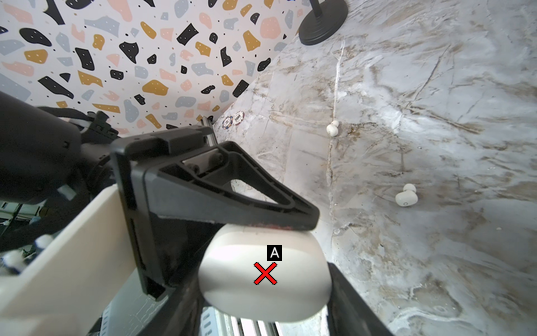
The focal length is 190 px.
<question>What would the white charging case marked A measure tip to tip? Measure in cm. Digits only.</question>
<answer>5.8</answer>
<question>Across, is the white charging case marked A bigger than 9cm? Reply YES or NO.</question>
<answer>NO</answer>
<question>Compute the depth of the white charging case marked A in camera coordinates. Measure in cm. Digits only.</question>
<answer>8.0</answer>
